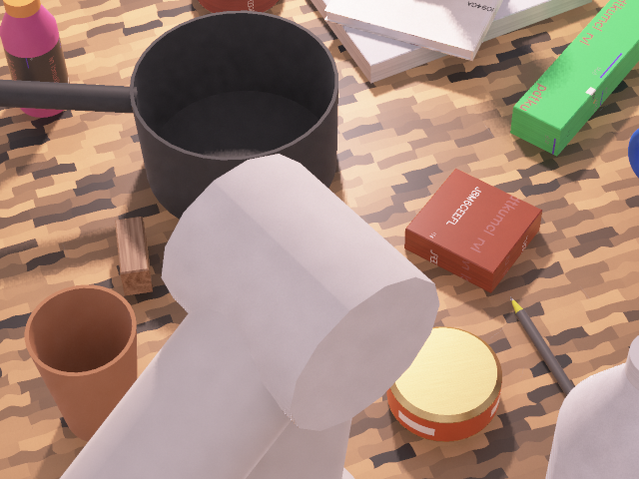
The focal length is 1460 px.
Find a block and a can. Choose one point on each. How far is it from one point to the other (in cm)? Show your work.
Block: at (133, 255), depth ≈ 115.4 cm
Can: at (448, 387), depth ≈ 106.5 cm
Offset across the image ≈ 26.0 cm
Depth offset = 115.4 − 106.5 = 8.9 cm
Straight-line distance = √(offset across the image² + depth offset²) = √(26.0² + 8.9²) = 27.5 cm
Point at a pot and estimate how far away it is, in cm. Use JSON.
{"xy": [215, 101], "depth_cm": 129.5}
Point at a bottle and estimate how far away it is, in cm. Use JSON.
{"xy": [33, 47], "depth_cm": 122.7}
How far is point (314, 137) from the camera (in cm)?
115.3
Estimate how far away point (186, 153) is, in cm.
113.4
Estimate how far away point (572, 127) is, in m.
1.25
